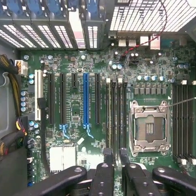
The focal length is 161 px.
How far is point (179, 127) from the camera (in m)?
0.297
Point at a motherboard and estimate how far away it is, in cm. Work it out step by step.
Location: (78, 102)
Opposite edges: (29, 126), (195, 112)
Size in the image = √((195 - 29)² + (126 - 112)²) = 167 px
True size ≈ 30.5 cm
Depth = focal length · true size / size in the image = 161 · 30.5 / 167 = 29.4 cm
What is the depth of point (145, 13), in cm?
20.4
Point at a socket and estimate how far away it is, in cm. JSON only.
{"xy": [149, 127], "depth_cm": 29.4}
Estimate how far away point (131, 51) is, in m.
0.293
